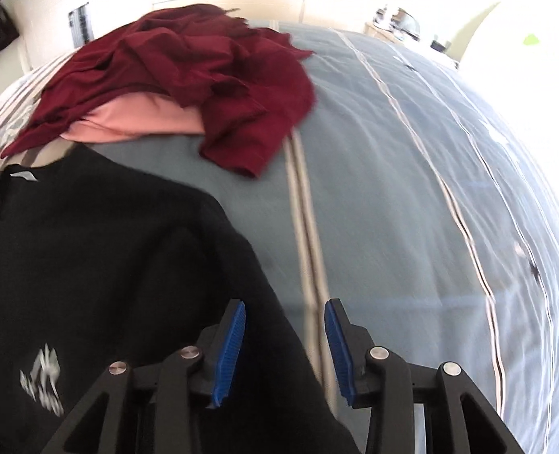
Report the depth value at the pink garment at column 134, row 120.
Maybe 21.2 cm.

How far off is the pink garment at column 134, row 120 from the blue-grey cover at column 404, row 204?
My estimate is 27.5 cm.

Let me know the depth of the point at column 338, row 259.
I'd say 15.8 cm.

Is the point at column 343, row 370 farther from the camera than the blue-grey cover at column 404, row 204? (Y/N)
N

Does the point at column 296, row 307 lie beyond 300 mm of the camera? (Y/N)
N

